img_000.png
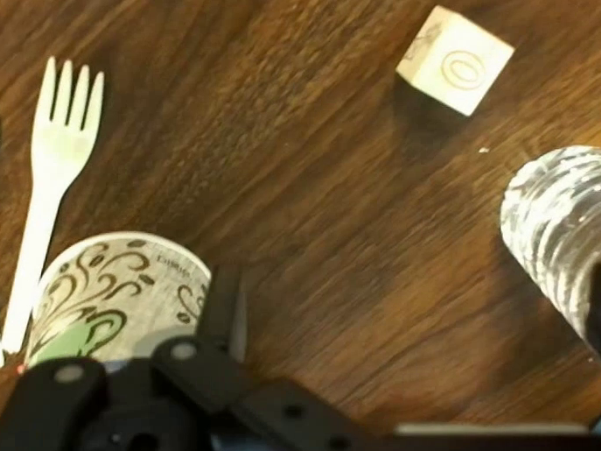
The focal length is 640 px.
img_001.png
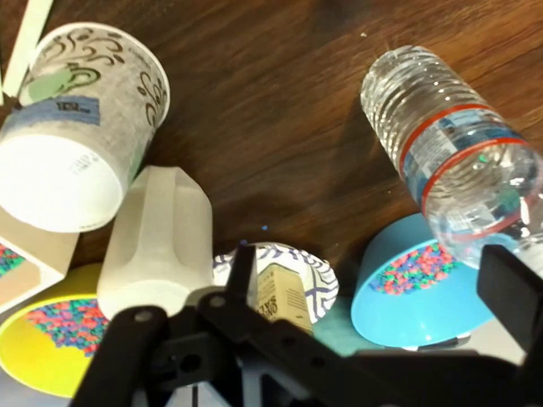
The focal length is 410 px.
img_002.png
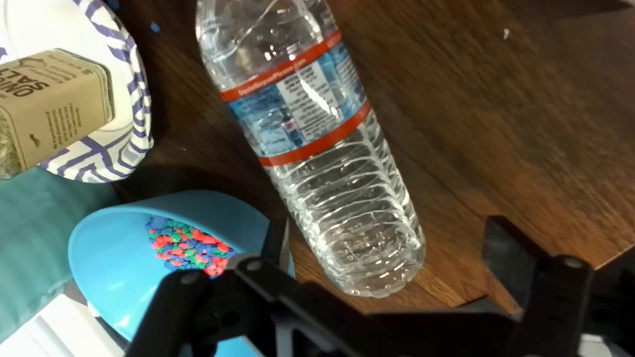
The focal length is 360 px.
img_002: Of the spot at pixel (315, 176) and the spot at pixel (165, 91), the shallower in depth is the spot at pixel (315, 176).
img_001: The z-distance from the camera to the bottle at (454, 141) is 20.7 cm.
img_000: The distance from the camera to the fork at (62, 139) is 26.8 cm.
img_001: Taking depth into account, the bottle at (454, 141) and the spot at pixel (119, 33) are 21.5 cm apart.
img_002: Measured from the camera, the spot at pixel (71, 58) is 23.1 cm away.
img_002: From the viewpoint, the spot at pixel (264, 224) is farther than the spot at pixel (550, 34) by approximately 8.8 cm.
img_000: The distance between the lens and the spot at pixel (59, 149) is 27.0 cm.
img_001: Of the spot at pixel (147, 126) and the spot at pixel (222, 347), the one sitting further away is the spot at pixel (147, 126).
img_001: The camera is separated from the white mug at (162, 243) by 28.7 cm.
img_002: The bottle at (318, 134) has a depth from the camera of 14.9 cm.
